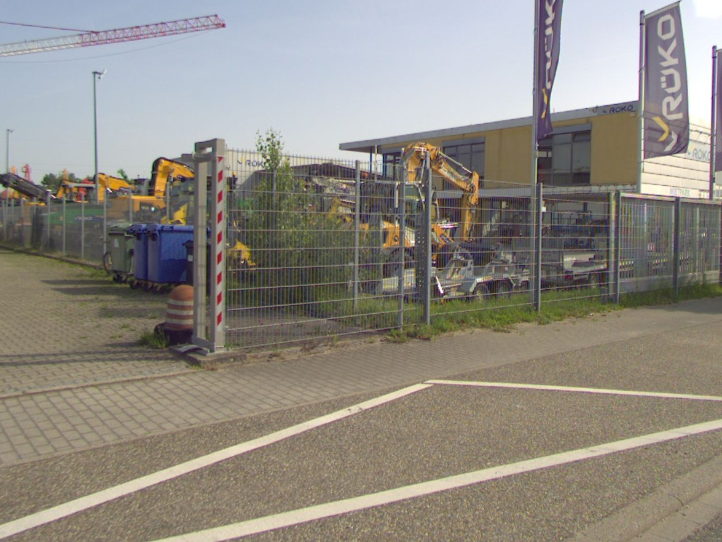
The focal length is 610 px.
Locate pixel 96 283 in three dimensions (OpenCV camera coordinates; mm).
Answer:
(-5973, 268, 13740)

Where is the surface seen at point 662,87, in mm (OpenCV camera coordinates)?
(6449, -3795, 12970)

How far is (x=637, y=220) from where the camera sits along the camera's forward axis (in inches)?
481

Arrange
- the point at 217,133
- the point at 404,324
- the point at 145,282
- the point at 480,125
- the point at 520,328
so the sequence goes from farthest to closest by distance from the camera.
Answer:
the point at 480,125
the point at 145,282
the point at 520,328
the point at 404,324
the point at 217,133

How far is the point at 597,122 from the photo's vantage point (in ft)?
110

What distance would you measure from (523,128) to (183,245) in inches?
1165

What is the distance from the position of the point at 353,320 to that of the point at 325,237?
204 centimetres

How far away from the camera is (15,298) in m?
10.7

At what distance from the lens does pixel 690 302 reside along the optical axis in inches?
473

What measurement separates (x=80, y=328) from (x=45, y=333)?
1.41 feet

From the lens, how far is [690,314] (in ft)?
34.2

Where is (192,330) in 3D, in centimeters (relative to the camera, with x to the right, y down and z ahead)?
(-183, 61, 663)

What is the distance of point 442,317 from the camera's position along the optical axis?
27.1ft

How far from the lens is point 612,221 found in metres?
11.1

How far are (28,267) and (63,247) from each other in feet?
15.9

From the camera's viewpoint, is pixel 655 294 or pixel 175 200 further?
pixel 175 200

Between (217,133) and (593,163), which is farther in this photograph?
(593,163)

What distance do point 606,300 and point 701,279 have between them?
3398 millimetres

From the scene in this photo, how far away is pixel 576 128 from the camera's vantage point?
34465mm

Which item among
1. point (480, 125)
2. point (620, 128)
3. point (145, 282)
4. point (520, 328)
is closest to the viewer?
point (520, 328)

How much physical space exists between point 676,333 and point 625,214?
161 inches

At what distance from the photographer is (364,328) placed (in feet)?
26.2

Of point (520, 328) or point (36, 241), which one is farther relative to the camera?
point (36, 241)
